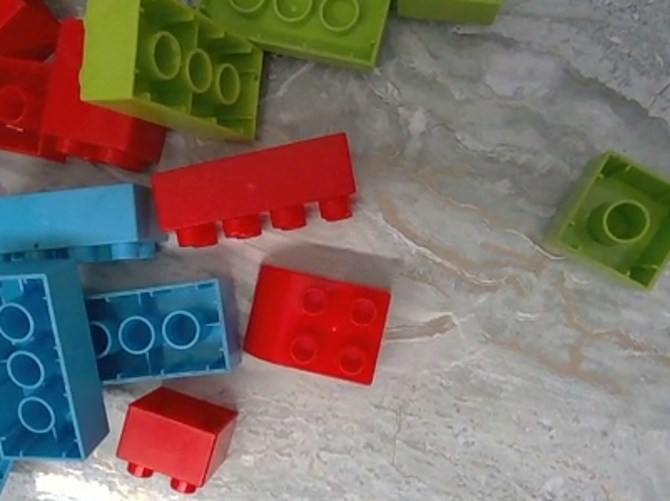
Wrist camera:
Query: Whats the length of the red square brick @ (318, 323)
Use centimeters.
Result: approx. 4.5 cm
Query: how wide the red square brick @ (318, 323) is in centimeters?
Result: approx. 3.2 cm
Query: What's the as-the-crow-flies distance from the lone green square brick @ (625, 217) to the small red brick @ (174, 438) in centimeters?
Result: approx. 15.8 cm
